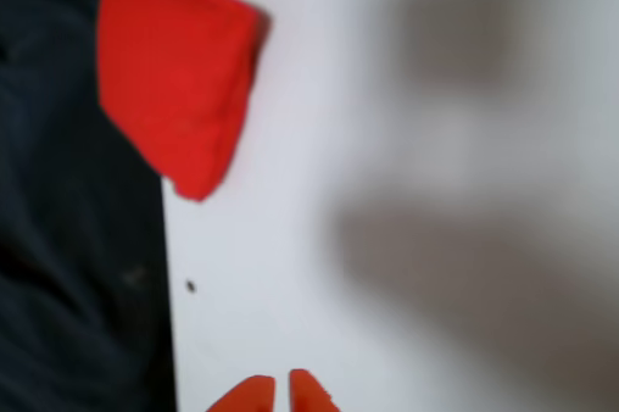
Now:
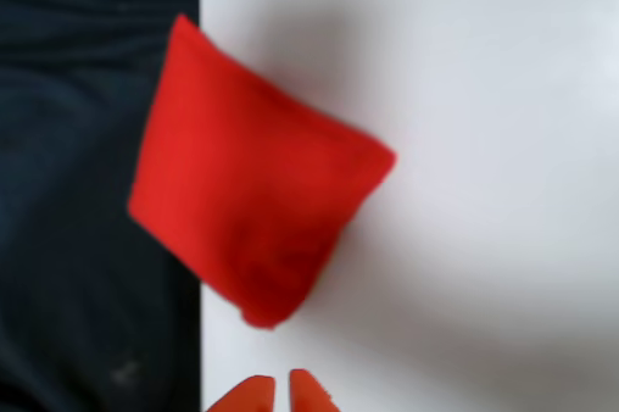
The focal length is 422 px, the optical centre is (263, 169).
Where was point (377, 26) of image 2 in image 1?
out of view
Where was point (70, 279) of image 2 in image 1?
[84, 187]
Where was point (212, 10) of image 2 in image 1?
out of view
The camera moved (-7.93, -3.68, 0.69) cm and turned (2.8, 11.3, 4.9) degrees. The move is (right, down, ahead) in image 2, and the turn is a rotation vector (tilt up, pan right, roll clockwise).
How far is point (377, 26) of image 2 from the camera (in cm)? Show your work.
Match in image 1: out of view, so can't triangulate
Estimated depth: about 15.8 cm
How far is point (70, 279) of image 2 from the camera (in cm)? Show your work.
Match in image 1: (84, 187)
Lens distortion: small
Corrected for the turn = (84, 187) rotated by (-2.8, -11.3, -4.9) degrees = (-22, 232)
Parallax in x = -22 - 70 = -92 px
Pixels from centre = -22 - 263 = -285 px
Depth = (focal length * move right - pixels from centre * move ahead) / parallax = (422 * (-7.93) - (-285) * 0.69) / (-92) = (-3346.46 - (-196.65)) / (-92) = -3149.81 / (-92) = 34.2 cm
